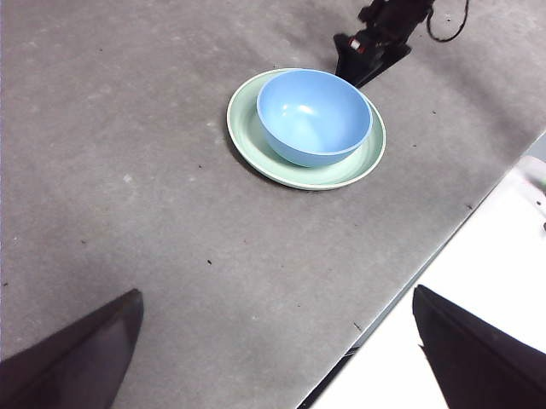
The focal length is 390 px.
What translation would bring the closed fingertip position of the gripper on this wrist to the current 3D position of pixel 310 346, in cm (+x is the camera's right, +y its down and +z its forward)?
(2.7, 10.2, 23.7)

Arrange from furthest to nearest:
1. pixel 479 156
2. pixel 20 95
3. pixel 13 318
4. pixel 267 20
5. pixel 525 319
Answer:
pixel 267 20 → pixel 479 156 → pixel 20 95 → pixel 525 319 → pixel 13 318

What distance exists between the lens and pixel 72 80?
0.497 metres

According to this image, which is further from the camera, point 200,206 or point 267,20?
point 267,20

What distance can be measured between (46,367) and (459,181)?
50.7cm

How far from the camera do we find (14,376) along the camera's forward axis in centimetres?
7.6

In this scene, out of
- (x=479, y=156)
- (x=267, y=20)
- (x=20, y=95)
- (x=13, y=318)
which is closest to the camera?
(x=13, y=318)

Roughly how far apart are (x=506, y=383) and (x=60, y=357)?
93 mm

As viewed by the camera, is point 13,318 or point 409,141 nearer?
point 13,318

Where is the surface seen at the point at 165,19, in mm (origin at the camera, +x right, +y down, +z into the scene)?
(-173, -283, 591)

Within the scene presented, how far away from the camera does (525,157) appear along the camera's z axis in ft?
1.771

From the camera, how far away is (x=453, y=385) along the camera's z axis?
0.099 m

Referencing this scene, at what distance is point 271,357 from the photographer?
0.350 metres

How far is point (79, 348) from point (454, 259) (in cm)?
42.1

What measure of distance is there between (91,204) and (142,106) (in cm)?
15.3

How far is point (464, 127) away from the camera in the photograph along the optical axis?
555 millimetres

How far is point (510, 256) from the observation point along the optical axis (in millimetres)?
446

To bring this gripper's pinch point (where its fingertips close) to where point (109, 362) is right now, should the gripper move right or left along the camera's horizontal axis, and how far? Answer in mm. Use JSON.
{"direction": "left", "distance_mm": 46}

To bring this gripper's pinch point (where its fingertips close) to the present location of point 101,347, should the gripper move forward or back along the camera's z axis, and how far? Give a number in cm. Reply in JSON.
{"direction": "back", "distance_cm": 2.5}

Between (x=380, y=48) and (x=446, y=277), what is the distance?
0.297 m

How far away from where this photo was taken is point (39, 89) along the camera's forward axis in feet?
1.578

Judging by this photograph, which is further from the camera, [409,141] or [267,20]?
[267,20]

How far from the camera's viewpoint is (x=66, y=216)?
39.5 cm

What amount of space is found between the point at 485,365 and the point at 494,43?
75.9cm

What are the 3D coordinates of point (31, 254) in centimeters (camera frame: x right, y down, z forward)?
(-23.6, 4.7, 37.0)

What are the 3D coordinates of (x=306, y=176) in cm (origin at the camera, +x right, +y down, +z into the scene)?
(3.2, -3.3, 46.0)

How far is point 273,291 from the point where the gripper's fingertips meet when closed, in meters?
0.266
